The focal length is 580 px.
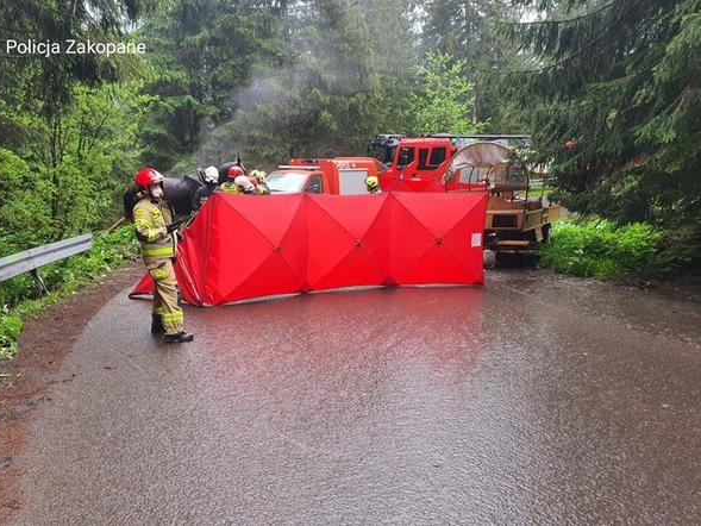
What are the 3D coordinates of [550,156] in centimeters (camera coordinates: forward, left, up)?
(991, -342, 182)

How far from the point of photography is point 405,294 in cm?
878

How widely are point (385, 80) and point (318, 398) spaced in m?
28.7

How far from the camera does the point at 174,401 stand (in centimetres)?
456

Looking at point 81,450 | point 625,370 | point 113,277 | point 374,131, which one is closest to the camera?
point 81,450

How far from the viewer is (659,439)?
3864mm

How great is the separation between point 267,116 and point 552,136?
58.2ft

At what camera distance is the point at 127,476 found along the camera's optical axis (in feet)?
11.2

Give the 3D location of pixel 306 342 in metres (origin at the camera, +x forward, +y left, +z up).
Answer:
(6.26, 0.48, -0.86)

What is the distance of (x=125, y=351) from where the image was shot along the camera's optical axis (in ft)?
19.3

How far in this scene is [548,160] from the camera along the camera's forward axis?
10.0 meters

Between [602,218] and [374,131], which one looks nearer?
[602,218]

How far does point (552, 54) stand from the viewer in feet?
32.9

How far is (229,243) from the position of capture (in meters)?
8.07

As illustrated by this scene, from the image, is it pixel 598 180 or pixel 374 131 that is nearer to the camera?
pixel 598 180

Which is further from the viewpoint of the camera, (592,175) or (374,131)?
(374,131)

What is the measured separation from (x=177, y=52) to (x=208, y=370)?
81.6ft

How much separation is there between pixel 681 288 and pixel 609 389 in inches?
184

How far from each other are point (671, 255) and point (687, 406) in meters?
5.70

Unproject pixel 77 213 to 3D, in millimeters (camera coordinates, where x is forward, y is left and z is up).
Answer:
(11827, 5622, 1019)

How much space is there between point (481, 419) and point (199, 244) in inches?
205

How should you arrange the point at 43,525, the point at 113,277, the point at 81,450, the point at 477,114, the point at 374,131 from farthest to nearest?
the point at 477,114, the point at 374,131, the point at 113,277, the point at 81,450, the point at 43,525

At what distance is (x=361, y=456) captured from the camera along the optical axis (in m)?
3.66
